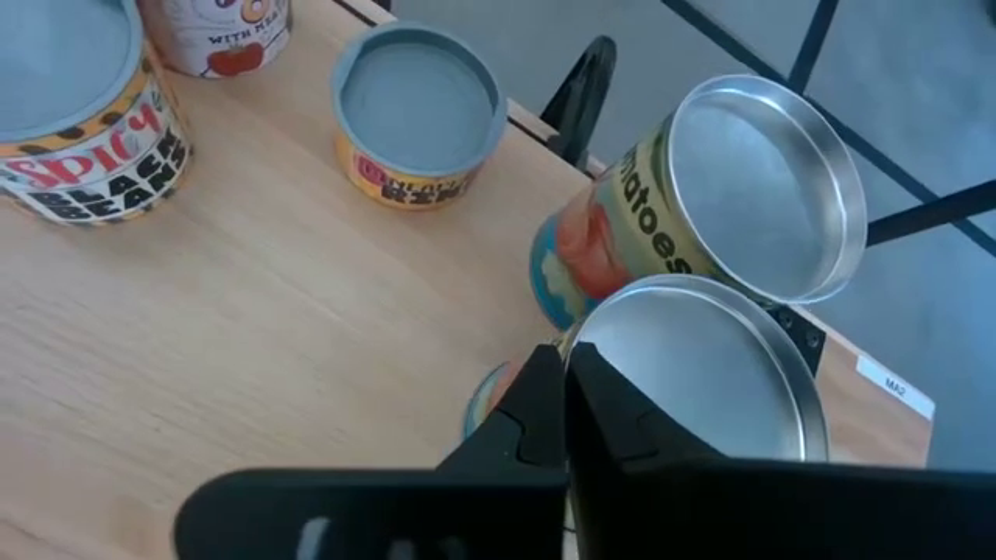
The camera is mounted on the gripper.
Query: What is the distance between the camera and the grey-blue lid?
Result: 0.191 m
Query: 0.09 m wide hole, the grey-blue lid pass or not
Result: yes
